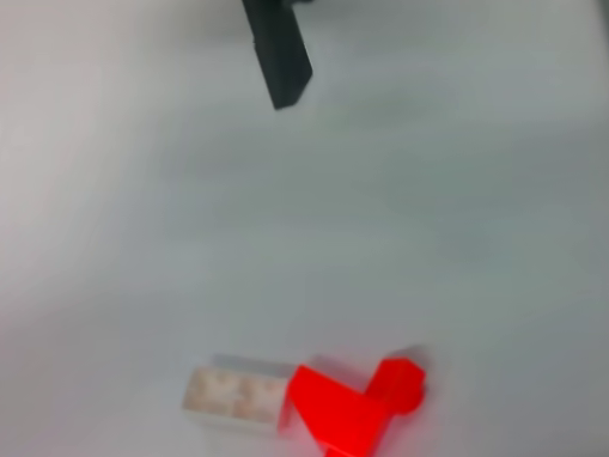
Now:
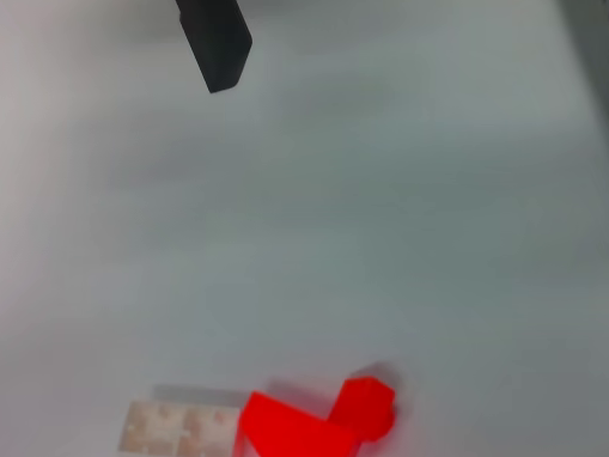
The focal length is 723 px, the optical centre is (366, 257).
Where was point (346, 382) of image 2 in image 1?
[382, 361]
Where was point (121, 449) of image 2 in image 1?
[183, 407]
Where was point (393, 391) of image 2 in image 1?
[423, 372]
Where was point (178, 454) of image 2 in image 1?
[233, 414]
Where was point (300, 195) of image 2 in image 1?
[347, 188]
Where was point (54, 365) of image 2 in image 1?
[128, 336]
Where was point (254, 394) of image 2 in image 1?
[300, 367]
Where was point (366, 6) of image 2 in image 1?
[415, 10]
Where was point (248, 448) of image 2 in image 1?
[293, 413]
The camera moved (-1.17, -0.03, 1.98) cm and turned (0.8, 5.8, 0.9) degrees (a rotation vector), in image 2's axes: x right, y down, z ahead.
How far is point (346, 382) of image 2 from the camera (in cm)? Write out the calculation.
Same point in image 1: (382, 361)
Lens distortion: small
Corrected for the turn = (382, 361) rotated by (-0.8, -5.8, -0.9) degrees = (310, 372)
Shift in x = 310 - 346 = -36 px
Pixels from centre = 310 - 366 = -56 px
Depth = (focal length * move right - pixels from centre * move ahead) / shift = (723 * (-1.17) - (-56) * 1.98) / (-36) = (-845.91 - (-110.88)) / (-36) = -735.03 / (-36) = 20.4 cm
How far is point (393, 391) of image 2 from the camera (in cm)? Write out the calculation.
Same point in image 1: (423, 372)
Lens distortion: small
Corrected for the turn = (423, 372) rotated by (-0.8, -5.8, -0.9) degrees = (352, 382)
Shift in x = 352 - 393 = -41 px
Pixels from centre = 352 - 366 = -14 px
Depth = (focal length * move right - pixels from centre * move ahead) / shift = (723 * (-1.17) - (-14) * 1.98) / (-41) = (-845.91 - (-27.72)) / (-41) = -818.19 / (-41) = 20.0 cm
